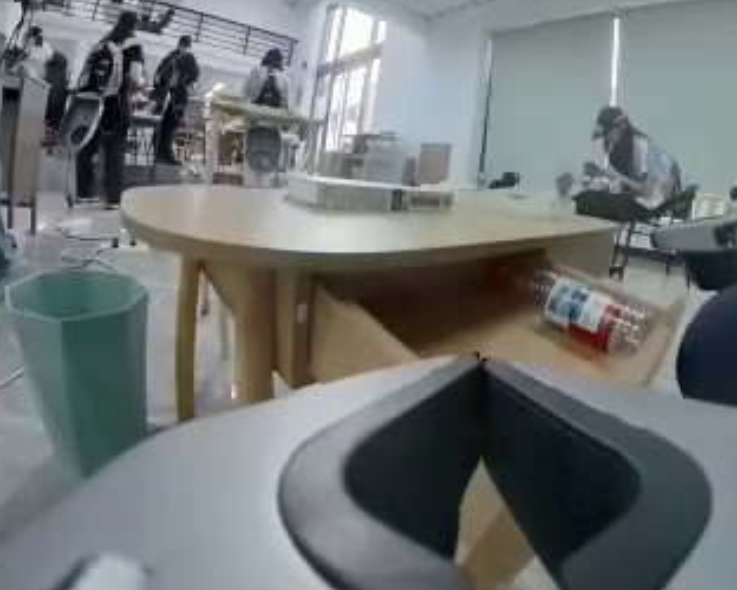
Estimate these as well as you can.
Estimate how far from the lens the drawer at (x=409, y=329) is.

about 0.388 m

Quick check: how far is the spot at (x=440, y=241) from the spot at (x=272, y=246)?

about 0.160 m

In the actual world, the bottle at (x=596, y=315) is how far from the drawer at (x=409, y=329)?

about 0.209 m

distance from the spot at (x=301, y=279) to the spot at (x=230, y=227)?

about 0.082 m

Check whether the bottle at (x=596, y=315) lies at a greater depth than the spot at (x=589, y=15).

no

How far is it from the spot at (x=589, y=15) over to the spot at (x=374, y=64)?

about 4.135 m

